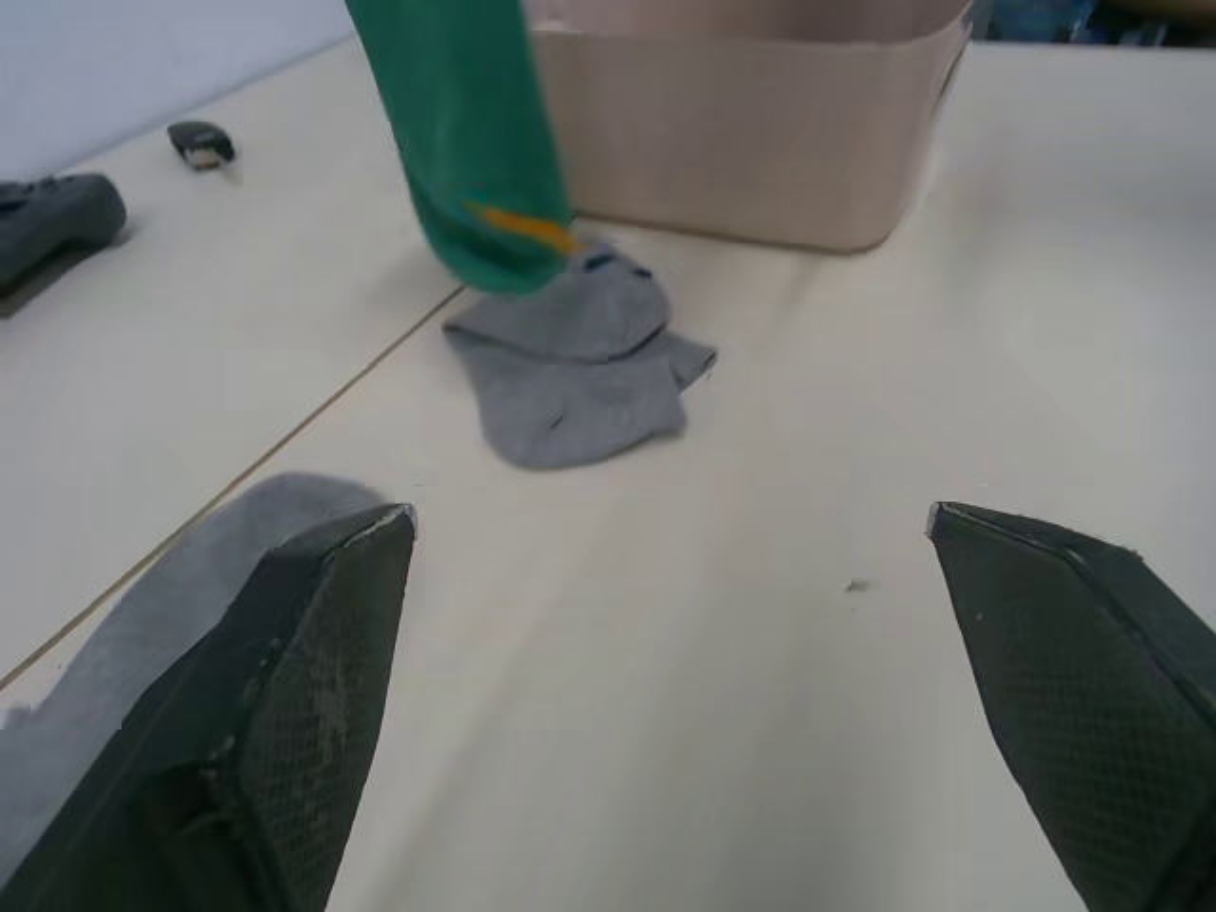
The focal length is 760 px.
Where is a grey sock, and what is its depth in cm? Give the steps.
Pixel: (576, 365)
Endpoints: (479, 400), (665, 328)
Size in pixels = √((665 - 479)² + (400 - 328)²) = 199 px
Physical size ≈ 8.6 cm
Distance = focal length × physical size / size in pixels = 760 × 8.6 / 199 = 32.8 cm
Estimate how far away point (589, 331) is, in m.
0.317
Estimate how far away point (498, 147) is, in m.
0.255
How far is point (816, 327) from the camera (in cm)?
32.5
